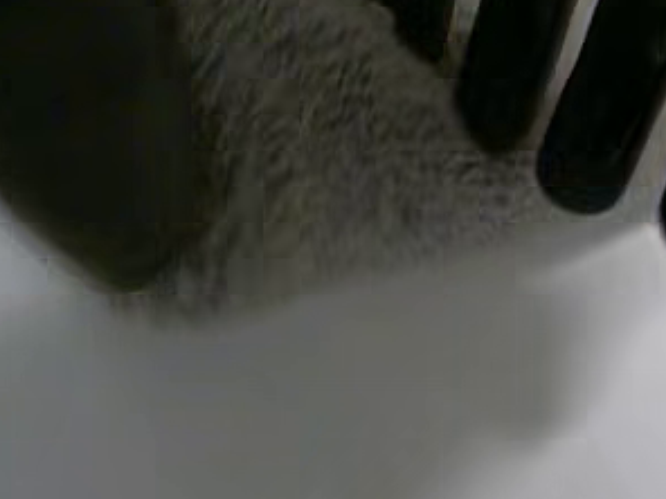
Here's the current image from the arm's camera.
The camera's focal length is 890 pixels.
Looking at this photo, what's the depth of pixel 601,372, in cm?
about 18 centimeters
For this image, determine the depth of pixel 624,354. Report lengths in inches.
about 7 inches
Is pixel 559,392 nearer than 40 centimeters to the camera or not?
yes
